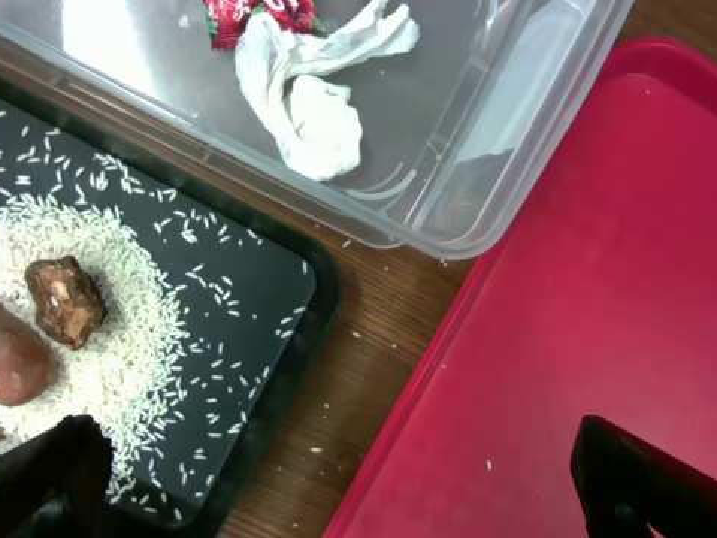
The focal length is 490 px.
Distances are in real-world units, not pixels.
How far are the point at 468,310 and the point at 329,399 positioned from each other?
0.091 m

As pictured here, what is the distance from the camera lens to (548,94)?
0.171 metres

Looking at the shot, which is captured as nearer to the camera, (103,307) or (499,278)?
(103,307)

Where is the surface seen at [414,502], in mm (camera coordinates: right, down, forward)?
(31, 132, 273)

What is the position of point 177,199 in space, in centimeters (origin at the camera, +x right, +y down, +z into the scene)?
(-9.4, -3.6, 24.7)

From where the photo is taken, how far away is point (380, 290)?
267 mm

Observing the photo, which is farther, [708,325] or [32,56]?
[708,325]

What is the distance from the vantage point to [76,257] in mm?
240

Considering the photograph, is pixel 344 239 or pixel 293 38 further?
pixel 344 239

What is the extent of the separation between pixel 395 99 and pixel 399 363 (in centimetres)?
14.3

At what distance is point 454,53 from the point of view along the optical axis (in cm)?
26.1

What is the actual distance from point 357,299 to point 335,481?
10.3 cm

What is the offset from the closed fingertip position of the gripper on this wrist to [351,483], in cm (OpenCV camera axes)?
(0.1, 8.4, 17.0)

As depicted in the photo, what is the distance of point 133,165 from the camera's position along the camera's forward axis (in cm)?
24.4

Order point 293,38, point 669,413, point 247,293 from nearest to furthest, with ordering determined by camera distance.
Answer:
point 293,38 → point 247,293 → point 669,413

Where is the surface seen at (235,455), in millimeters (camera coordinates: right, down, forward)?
(-67, 100, 259)

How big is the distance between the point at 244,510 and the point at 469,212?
0.665 feet

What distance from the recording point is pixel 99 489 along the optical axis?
0.091m

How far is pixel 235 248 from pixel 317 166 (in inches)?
2.45

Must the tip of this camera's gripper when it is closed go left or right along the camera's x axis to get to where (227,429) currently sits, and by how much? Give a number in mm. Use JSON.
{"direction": "left", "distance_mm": 66}

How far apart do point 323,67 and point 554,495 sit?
0.269 metres

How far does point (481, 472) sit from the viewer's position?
27.7cm

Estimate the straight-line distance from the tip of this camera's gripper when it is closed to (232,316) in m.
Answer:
0.172

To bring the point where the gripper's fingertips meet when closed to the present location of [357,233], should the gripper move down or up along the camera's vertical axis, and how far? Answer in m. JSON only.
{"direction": "up", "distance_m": 0.053}

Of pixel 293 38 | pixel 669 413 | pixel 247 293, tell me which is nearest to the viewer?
pixel 293 38

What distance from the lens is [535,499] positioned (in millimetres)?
283

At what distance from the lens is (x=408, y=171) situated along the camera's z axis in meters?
0.261
